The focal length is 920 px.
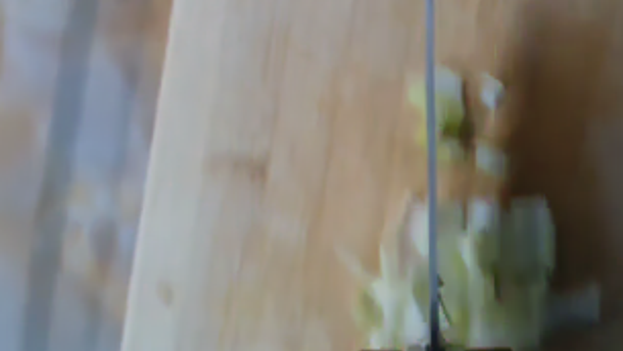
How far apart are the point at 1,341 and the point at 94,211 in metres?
0.058

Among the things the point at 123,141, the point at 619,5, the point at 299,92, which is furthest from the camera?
the point at 123,141

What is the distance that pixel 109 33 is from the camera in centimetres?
32.8

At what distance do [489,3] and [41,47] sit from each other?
15.5 centimetres

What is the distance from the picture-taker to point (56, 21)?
331mm

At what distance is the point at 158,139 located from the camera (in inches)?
12.26

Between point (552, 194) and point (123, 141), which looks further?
point (123, 141)

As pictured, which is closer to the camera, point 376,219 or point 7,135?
point 376,219

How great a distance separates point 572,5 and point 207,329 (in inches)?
6.31

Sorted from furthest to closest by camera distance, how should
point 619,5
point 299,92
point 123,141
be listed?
point 123,141 > point 299,92 > point 619,5

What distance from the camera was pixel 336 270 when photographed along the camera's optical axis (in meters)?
0.309

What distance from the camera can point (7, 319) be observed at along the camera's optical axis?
35.0cm

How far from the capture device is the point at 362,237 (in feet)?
1.003

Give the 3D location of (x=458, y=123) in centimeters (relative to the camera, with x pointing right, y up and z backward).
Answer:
(4.7, 1.7, -29.5)

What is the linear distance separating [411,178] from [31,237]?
0.137 metres

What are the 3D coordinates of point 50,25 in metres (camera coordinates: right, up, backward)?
(-0.088, 0.052, -0.331)

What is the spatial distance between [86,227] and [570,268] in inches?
6.60

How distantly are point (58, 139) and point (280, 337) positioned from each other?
10.4cm

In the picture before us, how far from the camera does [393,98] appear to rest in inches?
11.69

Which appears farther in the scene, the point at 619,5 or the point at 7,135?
the point at 7,135

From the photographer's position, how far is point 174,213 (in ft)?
1.031

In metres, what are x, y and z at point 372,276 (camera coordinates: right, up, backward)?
(0.020, -0.033, -0.307)

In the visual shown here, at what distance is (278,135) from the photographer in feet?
1.000
